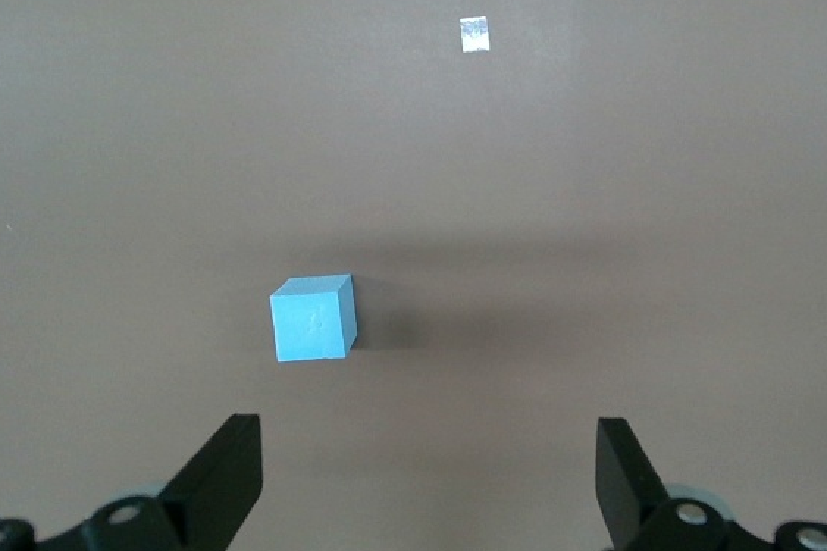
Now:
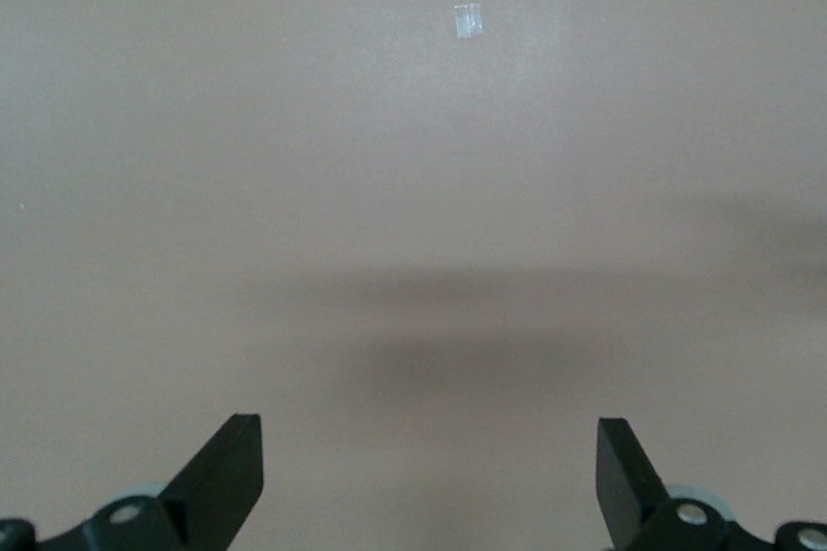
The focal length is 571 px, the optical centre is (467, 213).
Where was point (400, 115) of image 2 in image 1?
[402, 133]
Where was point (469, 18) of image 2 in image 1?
[475, 32]
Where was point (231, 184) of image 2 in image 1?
[227, 204]
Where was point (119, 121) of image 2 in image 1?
[109, 139]
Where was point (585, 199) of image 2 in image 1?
[594, 219]
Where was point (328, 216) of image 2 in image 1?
[328, 237]
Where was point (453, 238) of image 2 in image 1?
[457, 260]
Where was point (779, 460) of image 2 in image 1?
[787, 481]
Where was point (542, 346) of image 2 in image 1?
[549, 368]
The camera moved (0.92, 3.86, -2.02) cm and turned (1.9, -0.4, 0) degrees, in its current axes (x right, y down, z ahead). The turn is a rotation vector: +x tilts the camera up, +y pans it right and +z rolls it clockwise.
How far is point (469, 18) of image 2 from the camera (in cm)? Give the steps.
Same point in image 1: (475, 32)
Lens distortion: small
Corrected for the turn = (475, 32) rotated by (-1.9, 0.4, 0) degrees = (479, 53)
Shift in y = 53 - 18 = 35 px
Pixels from centre = 53 - 213 = -160 px
Depth = (focal length * move down - pixels from centre * move ahead) / shift = (571 * 3.86 - (-160) * (-2.02)) / 35 = (2204.06 - 323.2) / 35 = 1880.86 / 35 = 53.7 cm
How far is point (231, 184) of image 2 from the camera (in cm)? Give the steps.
Same point in image 1: (227, 204)
Lens distortion: small
Corrected for the turn = (227, 204) rotated by (-1.9, 0.4, 0) degrees = (232, 223)
Shift in y = 223 - 184 = 39 px
Pixels from centre = 223 - 213 = 10 px
Depth = (focal length * move down - pixels from centre * move ahead) / shift = (571 * 3.86 - 10 * (-2.02)) / 39 = (2204.06 - (-20.2)) / 39 = 2224.26 / 39 = 57.0 cm
